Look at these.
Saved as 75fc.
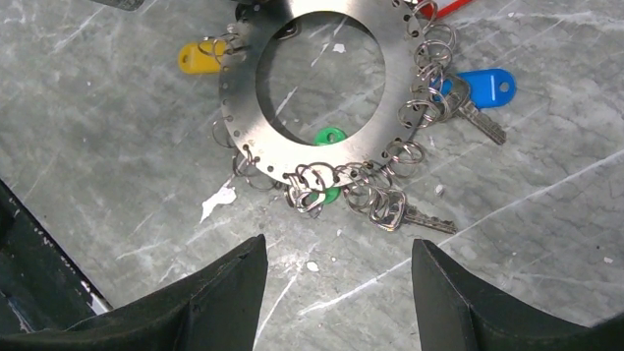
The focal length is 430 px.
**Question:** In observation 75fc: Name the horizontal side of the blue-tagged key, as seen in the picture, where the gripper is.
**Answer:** Left.

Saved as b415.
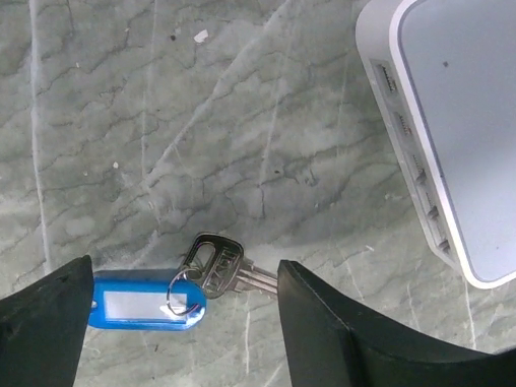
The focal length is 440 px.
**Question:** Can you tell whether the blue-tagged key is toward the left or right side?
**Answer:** Left.

